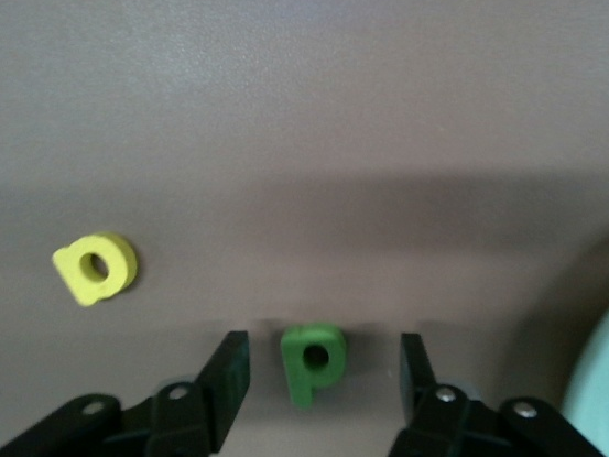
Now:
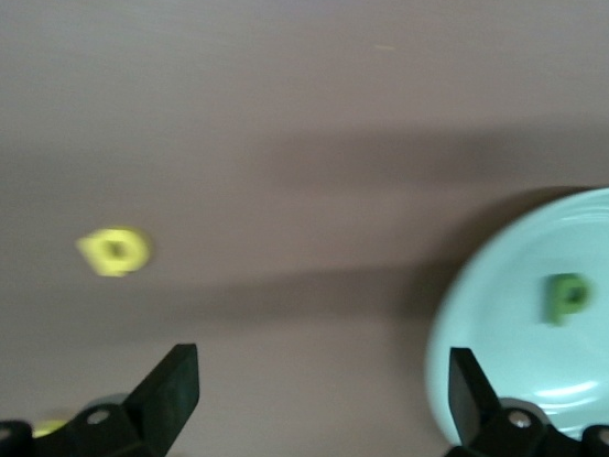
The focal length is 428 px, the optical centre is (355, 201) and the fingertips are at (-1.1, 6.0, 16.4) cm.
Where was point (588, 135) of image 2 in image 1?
out of view
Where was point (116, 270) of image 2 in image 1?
[99, 295]
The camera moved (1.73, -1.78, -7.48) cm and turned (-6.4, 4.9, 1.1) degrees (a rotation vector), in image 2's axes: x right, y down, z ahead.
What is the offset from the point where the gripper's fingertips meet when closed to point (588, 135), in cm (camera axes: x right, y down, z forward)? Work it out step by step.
In image 1: out of view, so can't triangulate
Depth by eye ≈ 23.5 cm
Right of the camera ≈ 13.0 cm
Down from the camera ≈ -3.6 cm
From the fingertips = (right, down, depth) − fingertips = (13.0, -3.6, 23.5) − (-1.1, 6.0, 16.4) = (14.1, -9.6, 7.1) cm
Is that point where the fingertips would close? no
